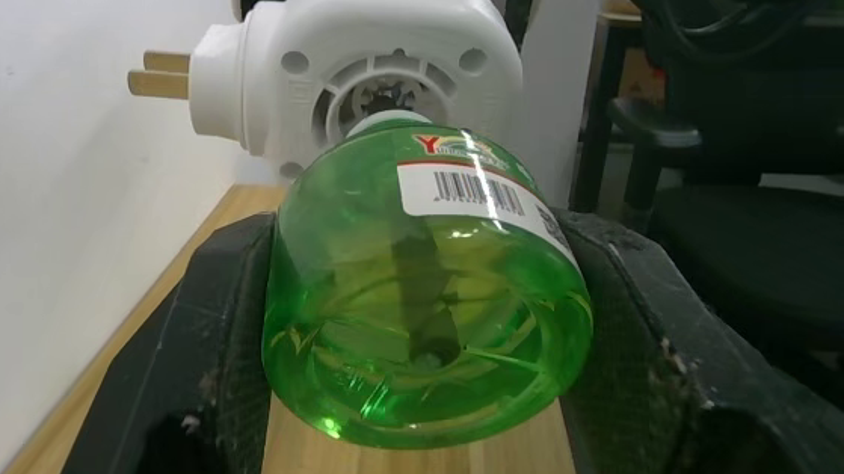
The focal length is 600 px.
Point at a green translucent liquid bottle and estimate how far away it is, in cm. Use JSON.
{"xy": [429, 320], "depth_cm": 7.5}
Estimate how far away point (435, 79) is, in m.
0.123
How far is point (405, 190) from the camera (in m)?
0.076
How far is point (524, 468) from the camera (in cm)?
28.5
